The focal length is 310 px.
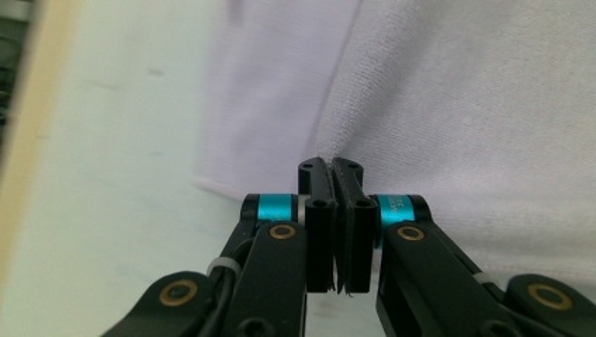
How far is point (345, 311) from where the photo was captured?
181 millimetres

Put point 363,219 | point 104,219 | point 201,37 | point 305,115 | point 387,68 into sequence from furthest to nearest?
point 104,219, point 201,37, point 305,115, point 387,68, point 363,219

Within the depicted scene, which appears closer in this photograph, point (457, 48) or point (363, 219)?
point (363, 219)

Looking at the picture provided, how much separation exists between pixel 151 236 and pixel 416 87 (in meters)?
0.205

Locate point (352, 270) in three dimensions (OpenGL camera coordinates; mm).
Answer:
(15, -28, -82)

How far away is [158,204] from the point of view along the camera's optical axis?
0.223m

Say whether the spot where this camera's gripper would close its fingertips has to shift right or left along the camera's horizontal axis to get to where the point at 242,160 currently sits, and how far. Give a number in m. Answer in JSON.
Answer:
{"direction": "left", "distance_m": 0.046}

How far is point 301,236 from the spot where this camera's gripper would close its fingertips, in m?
0.044

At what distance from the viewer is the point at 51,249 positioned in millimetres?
257

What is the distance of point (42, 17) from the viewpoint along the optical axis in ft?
0.855

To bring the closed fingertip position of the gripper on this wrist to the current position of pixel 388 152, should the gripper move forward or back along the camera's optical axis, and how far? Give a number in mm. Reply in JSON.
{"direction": "forward", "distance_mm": 53}

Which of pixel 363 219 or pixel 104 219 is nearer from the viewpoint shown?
pixel 363 219

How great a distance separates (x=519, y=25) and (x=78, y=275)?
1.126 feet

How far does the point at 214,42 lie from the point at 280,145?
0.283ft

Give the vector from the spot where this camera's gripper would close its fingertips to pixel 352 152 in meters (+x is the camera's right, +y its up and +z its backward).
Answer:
(0.020, 0.016, -0.052)

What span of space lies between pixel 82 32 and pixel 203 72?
0.405ft

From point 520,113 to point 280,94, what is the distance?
0.424 ft

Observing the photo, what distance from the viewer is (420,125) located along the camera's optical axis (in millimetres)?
163

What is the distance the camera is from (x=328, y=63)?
183mm

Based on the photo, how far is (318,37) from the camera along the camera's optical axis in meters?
0.185

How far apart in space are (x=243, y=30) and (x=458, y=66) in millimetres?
133

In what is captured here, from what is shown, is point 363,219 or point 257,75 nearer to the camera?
point 363,219

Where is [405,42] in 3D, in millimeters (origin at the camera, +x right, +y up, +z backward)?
(52, 61, -147)

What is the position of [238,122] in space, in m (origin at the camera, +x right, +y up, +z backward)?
(-0.040, 0.030, -0.202)

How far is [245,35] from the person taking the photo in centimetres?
20.1

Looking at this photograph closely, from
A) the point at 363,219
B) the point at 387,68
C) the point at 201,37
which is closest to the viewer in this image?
the point at 363,219

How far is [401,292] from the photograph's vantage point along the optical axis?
0.066 meters
